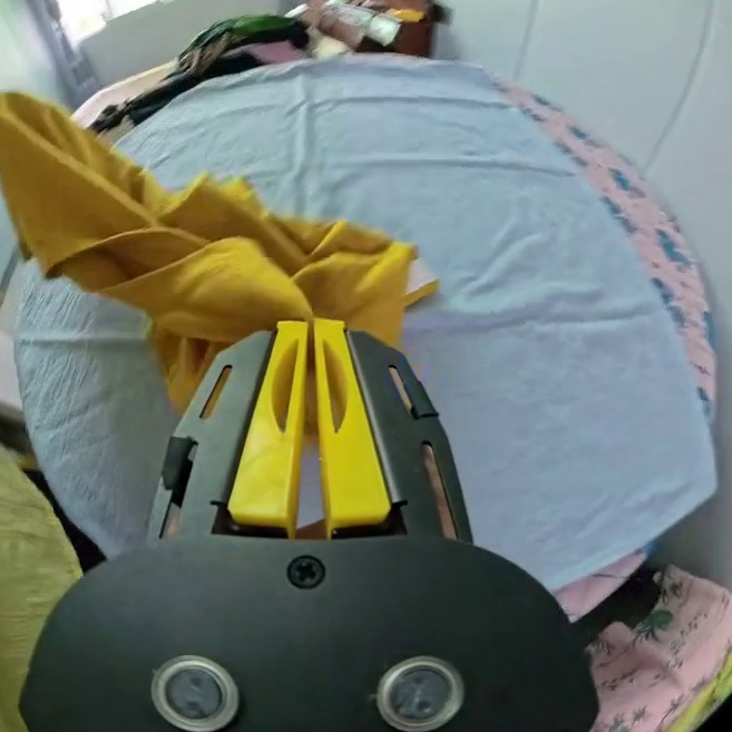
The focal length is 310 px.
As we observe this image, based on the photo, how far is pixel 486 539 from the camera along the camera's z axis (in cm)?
26.2

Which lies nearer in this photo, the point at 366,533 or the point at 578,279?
the point at 366,533

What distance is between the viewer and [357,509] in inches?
2.52

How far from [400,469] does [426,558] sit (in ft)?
0.077

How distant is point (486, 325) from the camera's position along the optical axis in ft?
1.113

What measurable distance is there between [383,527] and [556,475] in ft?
1.004

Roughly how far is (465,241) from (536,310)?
12.6cm

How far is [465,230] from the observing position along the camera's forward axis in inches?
15.34

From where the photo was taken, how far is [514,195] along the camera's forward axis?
1.410 feet

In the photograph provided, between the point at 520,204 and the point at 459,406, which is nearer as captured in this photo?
the point at 459,406

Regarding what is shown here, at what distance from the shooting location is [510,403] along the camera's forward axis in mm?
311

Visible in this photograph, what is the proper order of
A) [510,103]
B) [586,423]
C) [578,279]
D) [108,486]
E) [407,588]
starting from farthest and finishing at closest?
[510,103]
[578,279]
[586,423]
[108,486]
[407,588]

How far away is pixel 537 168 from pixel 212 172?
1.944ft

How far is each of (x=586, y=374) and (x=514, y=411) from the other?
0.115 m

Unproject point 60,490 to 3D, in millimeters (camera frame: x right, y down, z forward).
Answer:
(-332, 153, 224)

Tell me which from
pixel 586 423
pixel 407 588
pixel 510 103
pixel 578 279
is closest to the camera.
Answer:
pixel 407 588

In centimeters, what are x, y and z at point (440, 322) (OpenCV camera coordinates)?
(8.2, -4.6, 33.5)

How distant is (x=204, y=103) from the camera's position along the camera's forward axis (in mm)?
534

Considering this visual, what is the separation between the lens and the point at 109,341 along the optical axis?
29.3 centimetres

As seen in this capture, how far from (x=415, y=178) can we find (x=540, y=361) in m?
0.318

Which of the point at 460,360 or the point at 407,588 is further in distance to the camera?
the point at 460,360

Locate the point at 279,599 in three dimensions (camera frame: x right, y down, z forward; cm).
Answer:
(-1.3, 4.0, 4.3)

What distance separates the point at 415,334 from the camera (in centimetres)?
33.0
